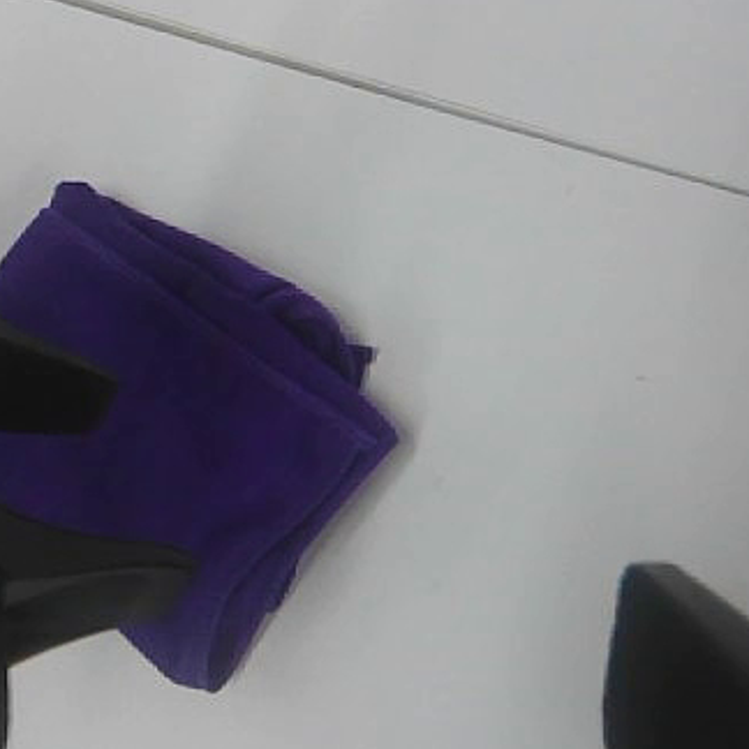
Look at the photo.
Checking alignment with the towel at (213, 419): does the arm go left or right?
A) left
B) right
A

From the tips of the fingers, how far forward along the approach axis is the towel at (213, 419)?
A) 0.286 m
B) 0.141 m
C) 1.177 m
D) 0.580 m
A

